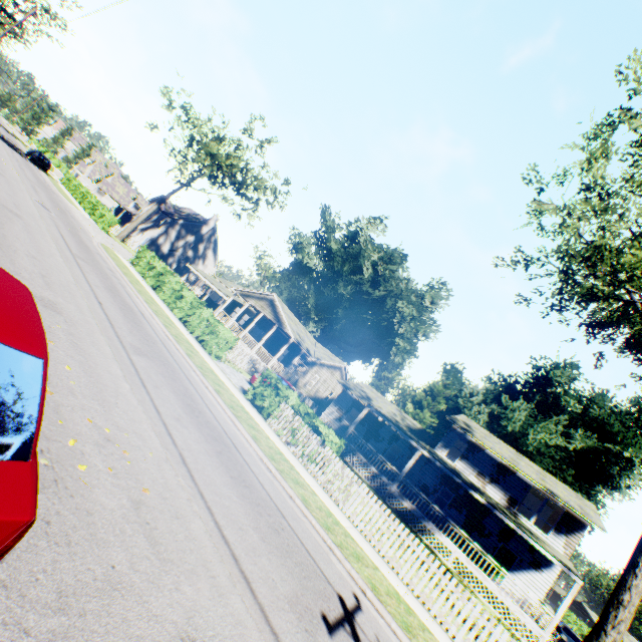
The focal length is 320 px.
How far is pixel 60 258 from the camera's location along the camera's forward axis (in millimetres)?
11930

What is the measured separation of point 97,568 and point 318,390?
110 ft

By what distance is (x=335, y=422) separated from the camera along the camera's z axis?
31.5 metres

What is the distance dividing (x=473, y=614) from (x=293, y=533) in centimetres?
621

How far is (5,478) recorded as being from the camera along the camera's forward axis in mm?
1949

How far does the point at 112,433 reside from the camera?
17.4 ft

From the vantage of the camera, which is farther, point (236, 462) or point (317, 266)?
point (317, 266)

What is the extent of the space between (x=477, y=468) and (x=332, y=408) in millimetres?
13509

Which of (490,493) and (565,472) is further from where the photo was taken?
(565,472)

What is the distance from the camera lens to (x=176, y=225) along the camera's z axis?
4872 centimetres

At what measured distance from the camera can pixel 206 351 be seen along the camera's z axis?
17938 mm

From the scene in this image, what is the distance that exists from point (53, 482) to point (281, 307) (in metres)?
27.2

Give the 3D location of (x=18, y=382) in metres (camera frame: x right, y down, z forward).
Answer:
(-2.17, 0.44, 2.30)

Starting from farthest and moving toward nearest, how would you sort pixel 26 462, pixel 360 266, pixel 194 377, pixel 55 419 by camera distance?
1. pixel 360 266
2. pixel 194 377
3. pixel 55 419
4. pixel 26 462

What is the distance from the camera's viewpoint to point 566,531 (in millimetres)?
21828

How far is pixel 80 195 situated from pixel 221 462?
4600 centimetres

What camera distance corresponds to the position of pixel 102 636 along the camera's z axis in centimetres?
278

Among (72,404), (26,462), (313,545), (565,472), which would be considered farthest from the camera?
(565,472)

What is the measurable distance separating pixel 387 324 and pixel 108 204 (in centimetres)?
6033

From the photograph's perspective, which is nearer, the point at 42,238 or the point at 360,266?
the point at 42,238

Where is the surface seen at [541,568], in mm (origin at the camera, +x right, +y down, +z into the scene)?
(14673, 16477, 21391)

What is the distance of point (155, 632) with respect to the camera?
3137 mm

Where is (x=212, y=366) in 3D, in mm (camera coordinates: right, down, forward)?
(-5322, 2232, 15695)
